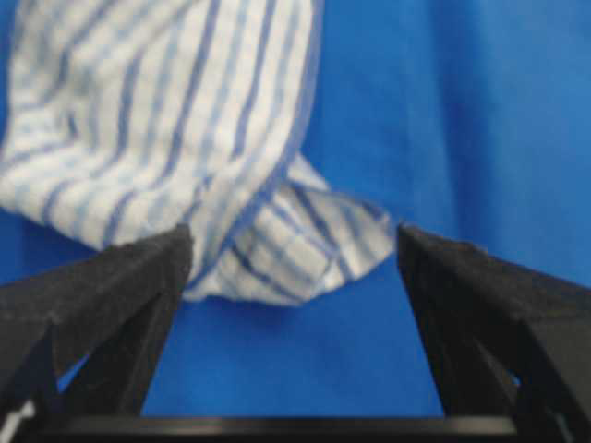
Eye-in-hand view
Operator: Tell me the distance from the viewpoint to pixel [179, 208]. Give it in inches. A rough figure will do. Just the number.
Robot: 9
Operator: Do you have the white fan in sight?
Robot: Nope
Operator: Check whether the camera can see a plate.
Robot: Nope
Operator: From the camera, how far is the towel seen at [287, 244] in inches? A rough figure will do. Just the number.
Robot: 9
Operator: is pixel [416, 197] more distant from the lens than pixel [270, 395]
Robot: Yep
